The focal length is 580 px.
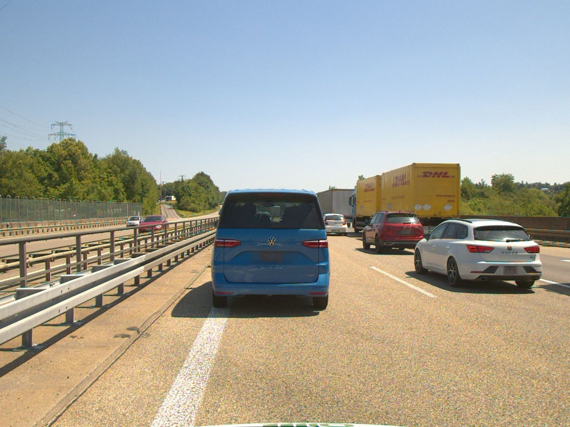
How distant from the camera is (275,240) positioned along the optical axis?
27.8ft

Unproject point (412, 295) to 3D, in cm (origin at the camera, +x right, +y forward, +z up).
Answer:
(241, 1092, -148)

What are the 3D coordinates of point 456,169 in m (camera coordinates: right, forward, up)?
(8.93, 30.03, 2.18)

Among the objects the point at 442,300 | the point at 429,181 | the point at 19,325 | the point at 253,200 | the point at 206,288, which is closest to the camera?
the point at 19,325

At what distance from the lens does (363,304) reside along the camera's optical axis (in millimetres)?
9726

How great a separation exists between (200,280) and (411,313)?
18.3 feet

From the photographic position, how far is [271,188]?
9.53 meters

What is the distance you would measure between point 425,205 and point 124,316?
24040mm

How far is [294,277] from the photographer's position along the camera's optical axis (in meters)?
8.77

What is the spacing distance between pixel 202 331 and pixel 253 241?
1695 mm

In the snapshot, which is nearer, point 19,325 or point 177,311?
point 19,325

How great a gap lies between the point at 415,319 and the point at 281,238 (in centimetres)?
226

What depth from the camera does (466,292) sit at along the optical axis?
1160 centimetres

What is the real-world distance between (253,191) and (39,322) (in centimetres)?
415

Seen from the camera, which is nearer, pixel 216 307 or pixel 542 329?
pixel 542 329

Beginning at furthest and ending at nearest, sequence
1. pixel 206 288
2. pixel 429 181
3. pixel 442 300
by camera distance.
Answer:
pixel 429 181 > pixel 206 288 > pixel 442 300

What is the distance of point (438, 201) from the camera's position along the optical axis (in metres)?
30.0

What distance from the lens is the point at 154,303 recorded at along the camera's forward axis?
9088 millimetres

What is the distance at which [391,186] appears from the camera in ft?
112

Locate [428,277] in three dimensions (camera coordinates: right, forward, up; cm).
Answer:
(352, 1418, -149)

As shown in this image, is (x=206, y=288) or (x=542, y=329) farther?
(x=206, y=288)

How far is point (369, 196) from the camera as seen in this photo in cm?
4097

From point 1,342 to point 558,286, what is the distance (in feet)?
37.7
